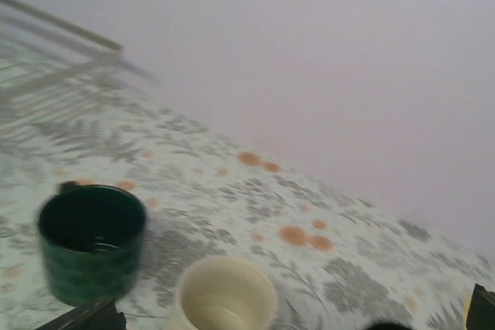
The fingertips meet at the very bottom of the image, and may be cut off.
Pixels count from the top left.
tool tip to the cup at <225, 307> ... 325 millimeters
